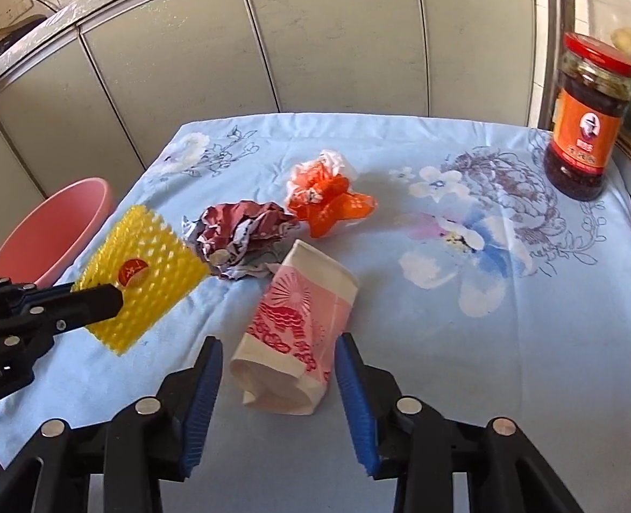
Quick one: depth of the basin seen at column 54, row 232, in cm?
39.4 centimeters
hey which is further back, the spot at pixel column 144, row 233 or the spot at pixel column 282, row 88
the spot at pixel column 282, row 88
distance camera the spot at pixel column 170, row 512
Answer in cm.
12.5 centimeters
Estimate depth: the spot at pixel column 97, row 300. Answer in cm.
14.1 centimeters
In terms of depth, which comes first from the camera: the spot at pixel column 99, row 334 or the spot at pixel column 213, row 76?
the spot at pixel column 99, row 334
dist the basin seen at column 54, row 232 to the spot at pixel column 213, row 76, in cm?
50.2 centimeters
What distance separates the spot at pixel column 103, row 28 from the camera, in cm?
50.7 centimeters
